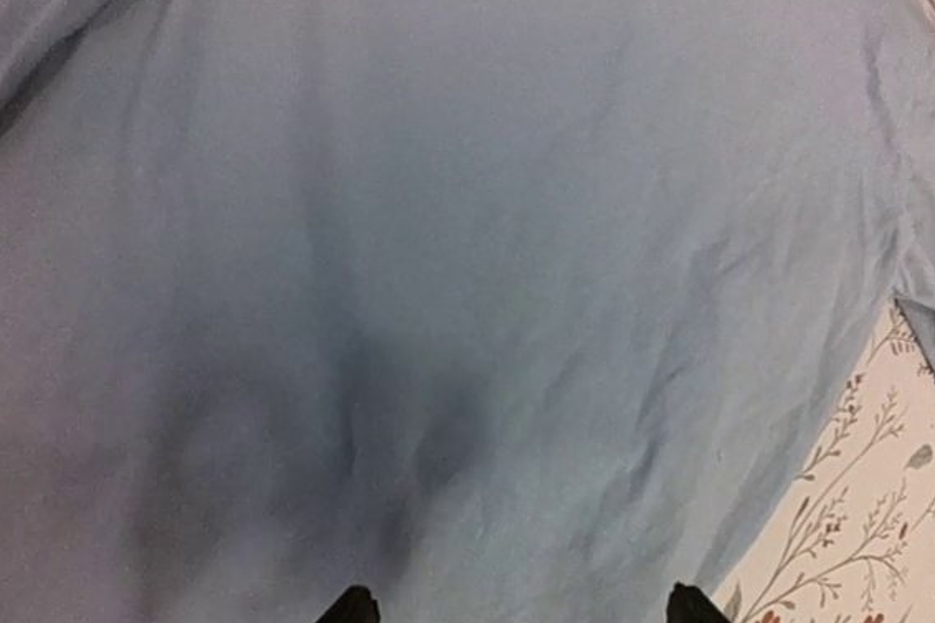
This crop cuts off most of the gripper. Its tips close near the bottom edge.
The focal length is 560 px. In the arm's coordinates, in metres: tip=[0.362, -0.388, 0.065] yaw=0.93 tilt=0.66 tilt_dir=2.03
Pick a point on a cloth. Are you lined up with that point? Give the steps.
Cloth: pixel (451, 278)
Where the gripper would land if it went straight down: (456, 545)
Error right in the picture ≈ -0.002 m
Error up in the picture ≈ 0.073 m
Picture right, in the arm's axes = (cos(yaw), sin(yaw)) = (cos(0.93), sin(0.93)) = (0.598, 0.802)
Picture up, in the arm's axes = (-sin(yaw), cos(yaw)) = (-0.802, 0.598)
Move = error right · picture right + error up · picture up = -0.002 · (0.598, 0.802) + 0.073 · (-0.802, 0.598) = (-0.060, 0.042) m
Target = tip + move = (0.362, -0.388) + (-0.060, 0.042) = (0.302, -0.346) m
Length of the move = √((-0.060)² + 0.042²) = 0.073 m
Lined up (within 0.02 m)? 0.073 ≥ 0.02, so no
